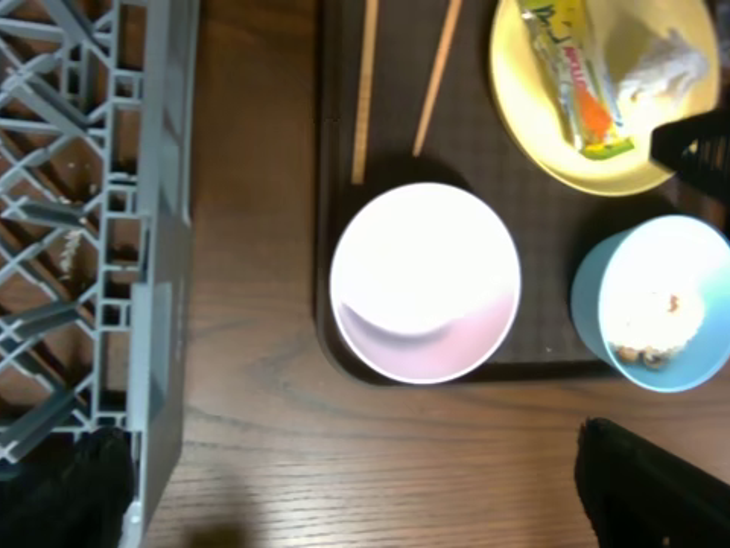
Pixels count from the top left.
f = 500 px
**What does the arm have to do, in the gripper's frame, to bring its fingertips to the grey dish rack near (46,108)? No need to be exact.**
14 cm to the left, 4 cm up and 17 cm forward.

